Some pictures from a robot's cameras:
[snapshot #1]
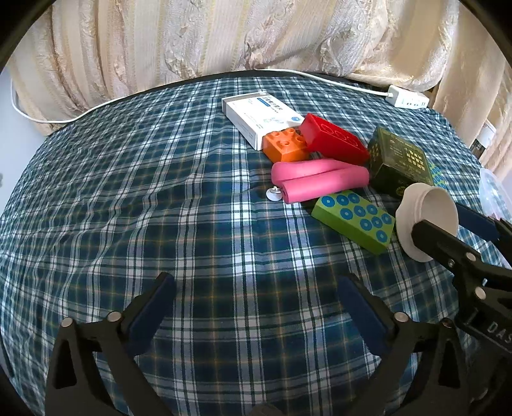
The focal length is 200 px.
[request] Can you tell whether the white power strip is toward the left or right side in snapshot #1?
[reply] right
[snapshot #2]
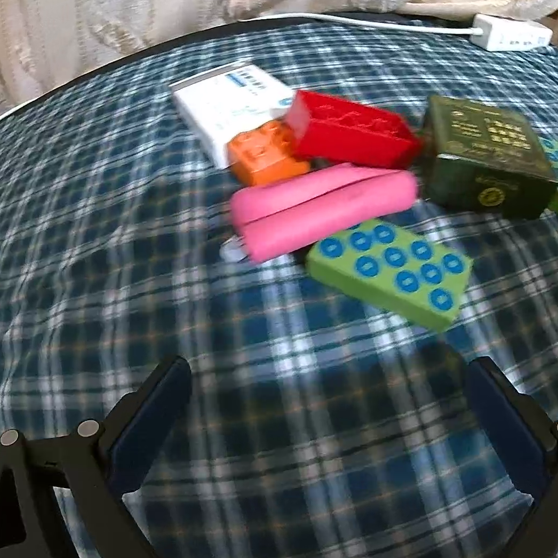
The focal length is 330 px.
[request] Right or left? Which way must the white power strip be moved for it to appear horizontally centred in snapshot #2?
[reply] left
